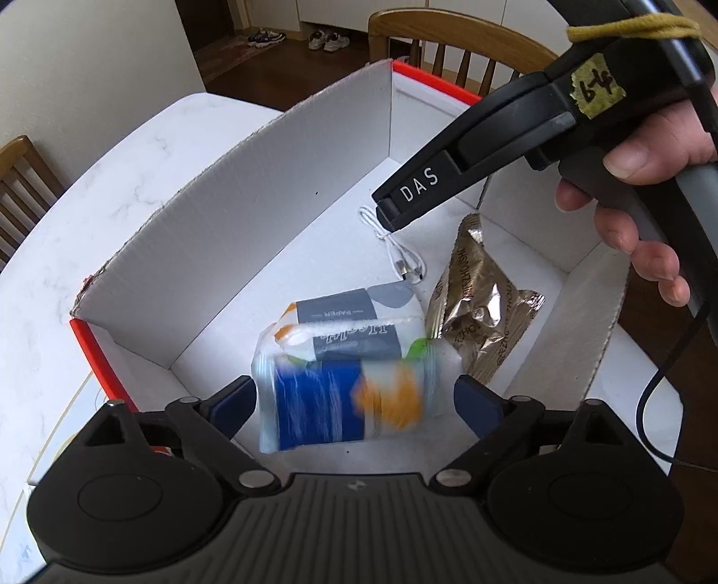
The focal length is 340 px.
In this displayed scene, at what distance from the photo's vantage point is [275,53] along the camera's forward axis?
187.6cm

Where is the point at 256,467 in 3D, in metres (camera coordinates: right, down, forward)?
(-0.021, 0.036, 0.064)

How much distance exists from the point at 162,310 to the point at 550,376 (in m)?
0.23

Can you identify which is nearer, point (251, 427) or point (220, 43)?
point (251, 427)

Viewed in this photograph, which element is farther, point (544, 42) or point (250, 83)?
point (250, 83)

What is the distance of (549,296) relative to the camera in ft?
0.79

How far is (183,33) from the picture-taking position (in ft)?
2.42

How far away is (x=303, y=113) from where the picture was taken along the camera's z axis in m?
0.19

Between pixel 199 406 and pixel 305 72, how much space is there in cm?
218.1

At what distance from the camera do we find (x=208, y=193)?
0.17 metres

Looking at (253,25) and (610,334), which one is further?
(253,25)

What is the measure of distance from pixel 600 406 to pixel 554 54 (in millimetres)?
630

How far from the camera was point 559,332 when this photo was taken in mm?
186

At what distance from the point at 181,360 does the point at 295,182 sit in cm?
15.9

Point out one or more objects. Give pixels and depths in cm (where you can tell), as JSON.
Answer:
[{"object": "blue cracker packet", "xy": [346, 400]}, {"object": "white USB cable", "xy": [400, 256]}, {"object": "gold foil snack bag", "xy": [480, 310], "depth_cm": 19.2}, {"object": "white tissue pack", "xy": [346, 330], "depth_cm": 18.0}]

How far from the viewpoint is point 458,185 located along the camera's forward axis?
95mm

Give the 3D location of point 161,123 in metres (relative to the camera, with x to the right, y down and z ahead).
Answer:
(-0.272, -0.247, 0.369)

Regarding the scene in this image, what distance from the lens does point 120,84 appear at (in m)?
0.69
